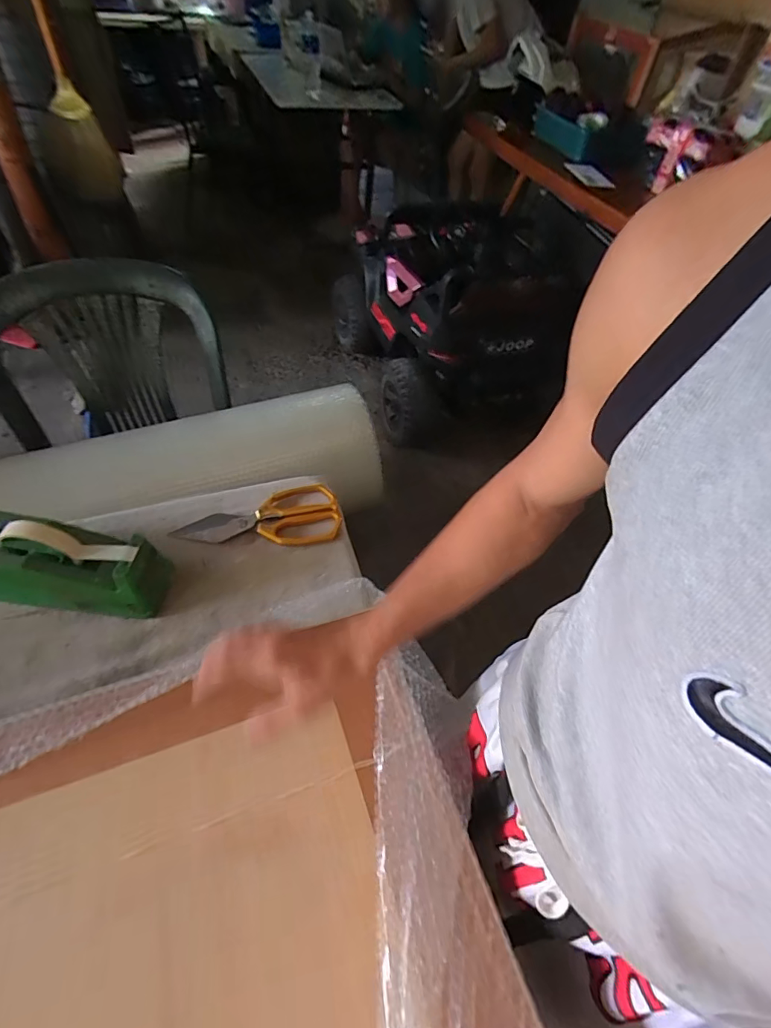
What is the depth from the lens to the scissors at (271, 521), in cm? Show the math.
Edges: (170, 536), (339, 502)
Real size across the line of sight ≈ 24.4 cm
Size in the image = √((339 − 170)² + (536 − 502)²) = 172 px
Focal length ≈ 470 px
Distance from the camera = focal length × real size ÷ size in the image = 470 × 24.4 ÷ 172 = 66.7 cm
